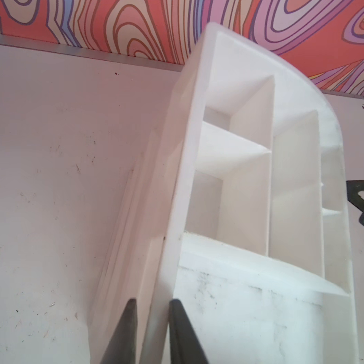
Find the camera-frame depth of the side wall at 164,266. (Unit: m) The camera is 0.089 m from the side wall at 164,266.
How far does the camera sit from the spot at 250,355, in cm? About 16.5 cm.
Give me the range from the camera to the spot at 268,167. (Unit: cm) 17.5 cm or so.
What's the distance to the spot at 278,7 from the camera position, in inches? Maybe 18.0 in.
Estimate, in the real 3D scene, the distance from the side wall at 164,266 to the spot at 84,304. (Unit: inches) The distance is about 10.9 in.
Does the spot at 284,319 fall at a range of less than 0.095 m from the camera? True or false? false
